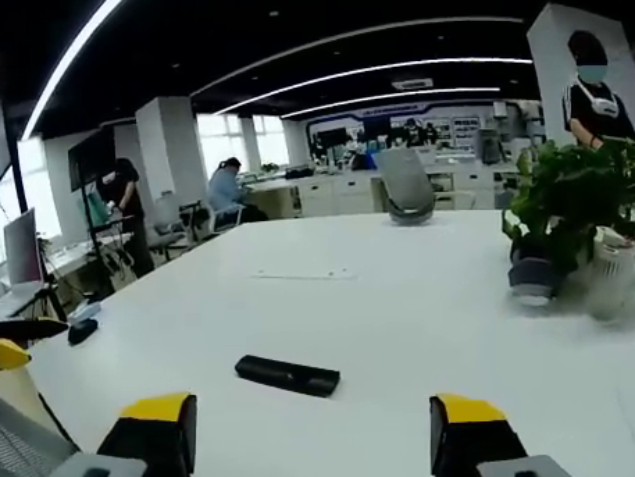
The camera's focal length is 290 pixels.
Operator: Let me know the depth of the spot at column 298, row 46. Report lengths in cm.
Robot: Roughly 310.3 cm.
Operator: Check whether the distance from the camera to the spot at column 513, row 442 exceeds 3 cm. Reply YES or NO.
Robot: YES.
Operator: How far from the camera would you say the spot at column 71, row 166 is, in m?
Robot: Roughly 1.699 m.
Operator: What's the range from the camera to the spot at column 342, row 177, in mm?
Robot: Roughly 2719 mm.
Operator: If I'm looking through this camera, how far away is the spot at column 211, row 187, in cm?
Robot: Roughly 281.2 cm.
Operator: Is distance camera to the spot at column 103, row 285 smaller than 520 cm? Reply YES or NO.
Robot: YES.
